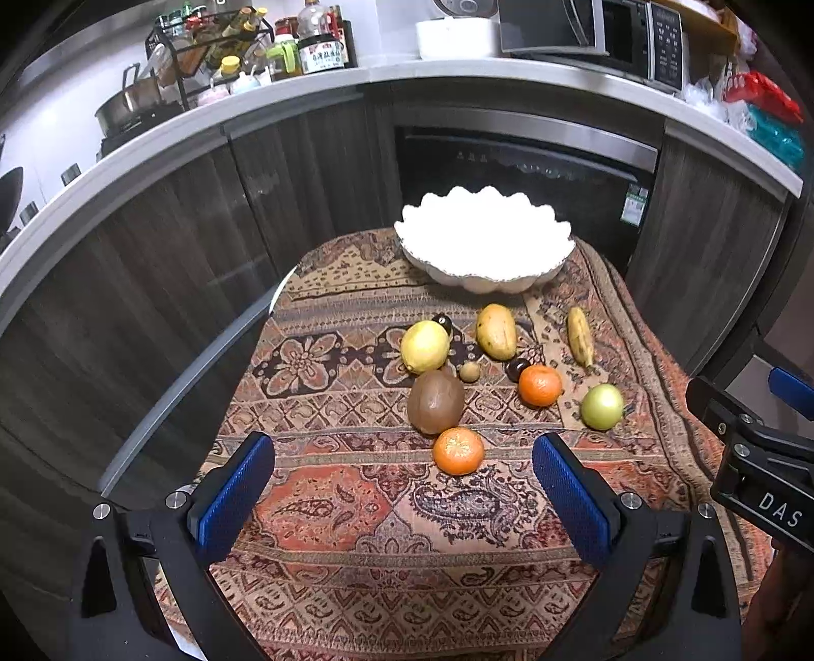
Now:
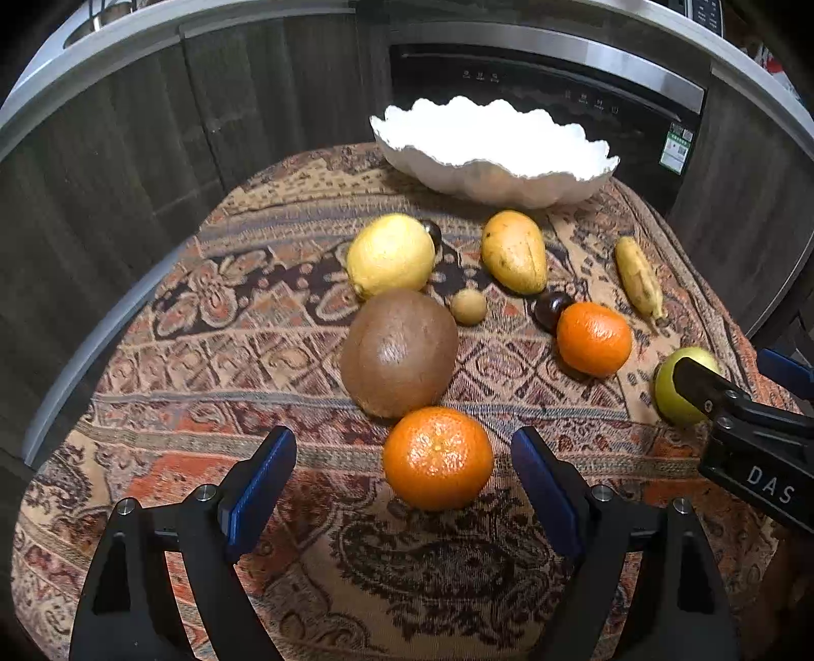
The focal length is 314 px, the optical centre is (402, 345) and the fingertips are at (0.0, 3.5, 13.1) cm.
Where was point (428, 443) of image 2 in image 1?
[454, 444]
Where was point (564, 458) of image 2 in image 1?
[523, 449]
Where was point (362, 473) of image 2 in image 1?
[422, 463]
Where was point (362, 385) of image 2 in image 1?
[421, 421]
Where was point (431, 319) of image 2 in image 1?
[451, 386]
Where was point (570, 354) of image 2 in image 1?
[525, 395]
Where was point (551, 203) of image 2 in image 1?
[524, 290]
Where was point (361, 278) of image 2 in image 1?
[411, 362]
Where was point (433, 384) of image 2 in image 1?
[454, 417]
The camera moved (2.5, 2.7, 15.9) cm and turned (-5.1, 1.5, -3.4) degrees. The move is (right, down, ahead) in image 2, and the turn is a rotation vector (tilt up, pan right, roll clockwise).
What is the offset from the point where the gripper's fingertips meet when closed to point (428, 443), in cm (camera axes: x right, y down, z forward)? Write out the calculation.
Same point in image 1: (454, 444)
Lens distortion: too large to triangulate
Estimated depth ≈ 11.6 cm
Right of the camera = (x − centre x) × depth ÷ focal length = (428 − 402) × 11.6 ÷ 314 = 1.0 cm
Down from the camera = (y − centre y) × depth ÷ focal length = (443 − 345) × 11.6 ÷ 314 = 3.6 cm
Offset = (right, down, depth) − fingertips = (1.0, 3.6, 11.6) − (0.0, 3.5, 13.1) = (1.0, 0.1, -1.5) cm
Between the fingers? yes
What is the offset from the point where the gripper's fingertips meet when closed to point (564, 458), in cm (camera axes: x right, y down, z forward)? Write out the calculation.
Same point in image 1: (523, 449)
Lens distortion: large, but it has little effect on this depth
With the camera's turn undone = (523, 449) rotated by (5.1, -1.5, 3.4) degrees = (505, 424)
Disparity in x = 505 − 564 = -59 px
Pixels from centre = 505 − 402 = 103 px
Depth = (focal length × move right − pixels from centre × move ahead) ÷ disparity = (314 × 2.5 − 103 × 15.9) ÷ (-59) = (785 − 1637.7) ÷ (-59) = -852.7 ÷ (-59) = 14.5 cm
Right of the camera ≈ 8.7 cm
Down from the camera ≈ 6.1 cm
Offset = (right, down, depth) − fingertips = (8.7, 6.1, 14.5) − (0.0, 3.5, 13.1) = (8.7, 2.6, 1.4) cm
Between the fingers? no
